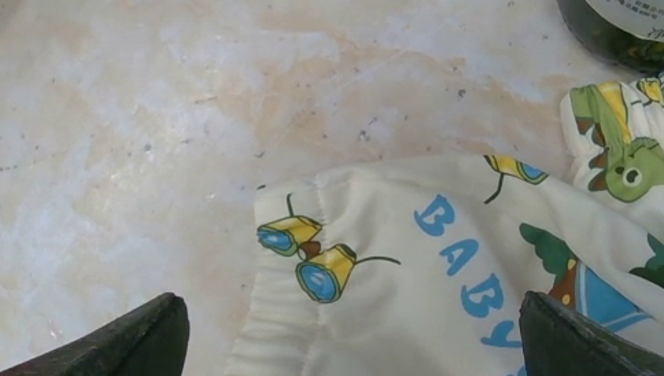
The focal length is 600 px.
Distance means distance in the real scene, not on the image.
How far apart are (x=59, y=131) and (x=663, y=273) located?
0.809 feet

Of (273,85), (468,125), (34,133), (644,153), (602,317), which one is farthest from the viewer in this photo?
(34,133)

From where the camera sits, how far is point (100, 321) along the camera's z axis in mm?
251

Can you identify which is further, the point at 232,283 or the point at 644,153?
the point at 232,283

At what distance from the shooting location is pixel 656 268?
0.570ft

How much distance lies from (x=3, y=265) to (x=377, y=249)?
0.17 m

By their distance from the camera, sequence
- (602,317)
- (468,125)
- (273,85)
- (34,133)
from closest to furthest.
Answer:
1. (602,317)
2. (468,125)
3. (273,85)
4. (34,133)

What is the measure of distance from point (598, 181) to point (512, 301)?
0.06 m

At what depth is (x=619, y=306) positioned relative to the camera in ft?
0.54

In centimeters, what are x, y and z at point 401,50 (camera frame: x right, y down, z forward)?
(2.8, -5.5, 24.2)

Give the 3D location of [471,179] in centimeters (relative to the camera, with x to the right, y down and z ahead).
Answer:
(4.8, -0.3, 20.3)

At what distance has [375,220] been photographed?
0.20 m

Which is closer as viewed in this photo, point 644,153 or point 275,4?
point 644,153

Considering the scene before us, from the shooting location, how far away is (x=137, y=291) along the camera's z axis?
0.818 feet

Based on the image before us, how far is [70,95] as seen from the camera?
27.2cm

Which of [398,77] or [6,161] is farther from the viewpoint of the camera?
[6,161]

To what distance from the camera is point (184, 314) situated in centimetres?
14.8

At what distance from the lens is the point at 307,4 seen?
10.01 inches

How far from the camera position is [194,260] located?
0.25 metres

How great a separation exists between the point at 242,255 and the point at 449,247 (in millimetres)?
91

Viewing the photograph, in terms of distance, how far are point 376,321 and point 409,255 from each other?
0.081 ft

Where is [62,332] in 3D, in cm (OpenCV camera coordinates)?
(-11.4, 6.2, 25.4)

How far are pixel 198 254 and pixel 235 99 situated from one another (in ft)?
0.22
